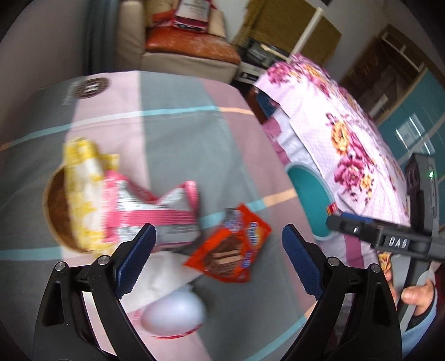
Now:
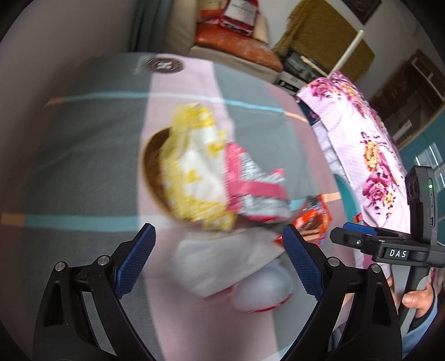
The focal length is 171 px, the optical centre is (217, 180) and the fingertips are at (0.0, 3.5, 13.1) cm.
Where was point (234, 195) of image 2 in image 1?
[110, 227]
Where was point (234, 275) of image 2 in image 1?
[138, 300]
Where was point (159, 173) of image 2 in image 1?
[67, 208]
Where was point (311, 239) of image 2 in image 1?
[229, 261]
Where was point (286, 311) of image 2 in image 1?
[210, 333]
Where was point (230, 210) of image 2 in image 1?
[110, 241]
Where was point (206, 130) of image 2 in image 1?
[86, 163]
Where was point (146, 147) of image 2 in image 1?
[50, 186]
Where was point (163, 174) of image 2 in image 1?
[69, 208]
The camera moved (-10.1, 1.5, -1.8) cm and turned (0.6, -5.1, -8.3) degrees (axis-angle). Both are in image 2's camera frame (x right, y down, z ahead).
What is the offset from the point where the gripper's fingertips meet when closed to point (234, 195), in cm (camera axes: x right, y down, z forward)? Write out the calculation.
In image 1: (110, 227)
Lens distortion: too large to triangulate
Depth by eye ~ 14.9 cm
Right of the camera = (x - centre x) * depth / focal length = (234 - 217) * 14.9 / 171 = 1.5 cm
Down from the camera = (y - centre y) * depth / focal length = (195 - 180) * 14.9 / 171 = 1.3 cm
From the fingertips = (right, down, depth) - fingertips = (1.5, 1.3, 14.9) - (0.0, 3.5, 13.1) = (1.5, -2.2, 1.8) cm
Would closing now pinch that exact spot? no
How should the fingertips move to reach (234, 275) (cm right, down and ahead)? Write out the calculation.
In image 1: (138, 300)
Lens distortion: too large to triangulate
Depth by eye ~ 15.2 cm
Right of the camera ~ 1.6 cm
Down from the camera ~ 9.5 cm
From the fingertips = (right, down, depth) - fingertips = (1.6, 9.5, 15.2) - (0.0, 3.5, 13.1) = (1.6, 6.0, 2.1) cm
Would closing now pinch that exact spot? no
